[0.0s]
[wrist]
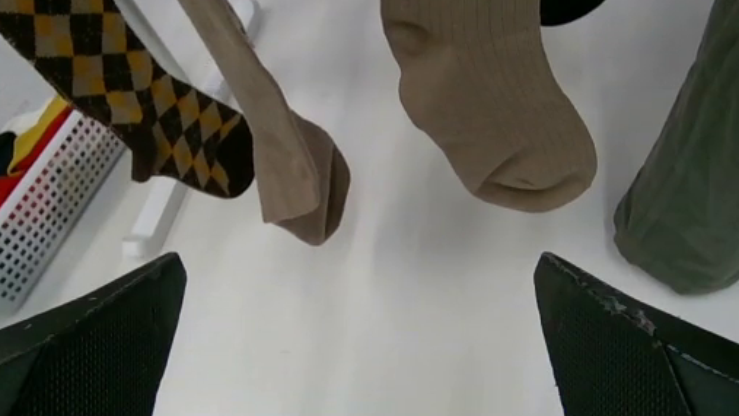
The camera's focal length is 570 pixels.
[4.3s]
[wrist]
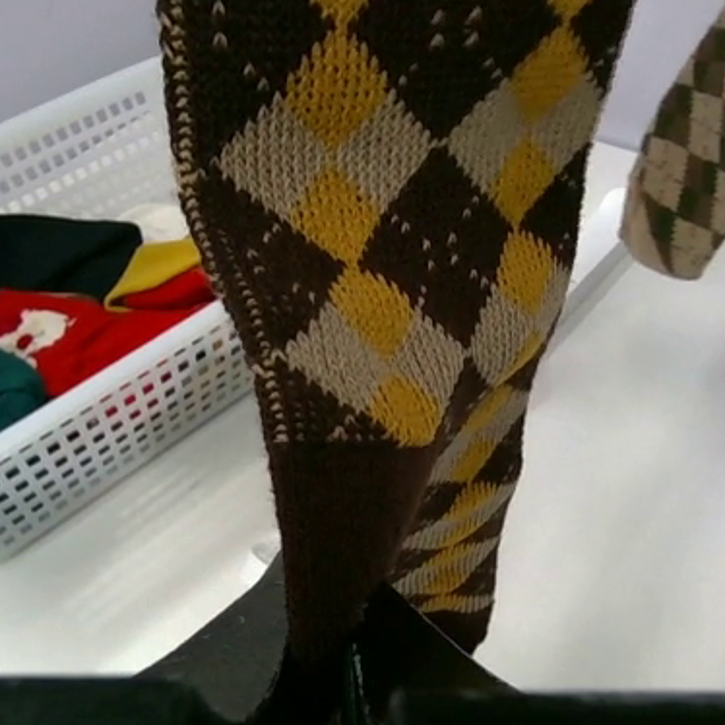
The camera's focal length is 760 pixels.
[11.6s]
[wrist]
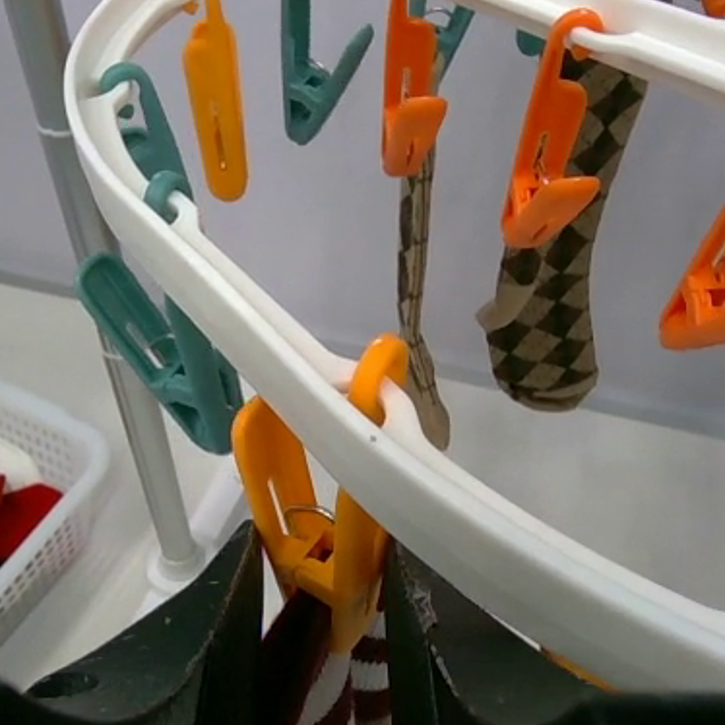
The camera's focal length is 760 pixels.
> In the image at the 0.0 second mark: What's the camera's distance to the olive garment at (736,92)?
0.262 m
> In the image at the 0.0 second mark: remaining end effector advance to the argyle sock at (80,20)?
0.204 m
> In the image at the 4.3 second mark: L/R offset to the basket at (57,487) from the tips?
Left 0.140 m
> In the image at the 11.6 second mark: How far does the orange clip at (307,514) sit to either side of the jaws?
Left 0.003 m
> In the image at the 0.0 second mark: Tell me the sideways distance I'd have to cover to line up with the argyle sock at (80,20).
Left 0.164 m
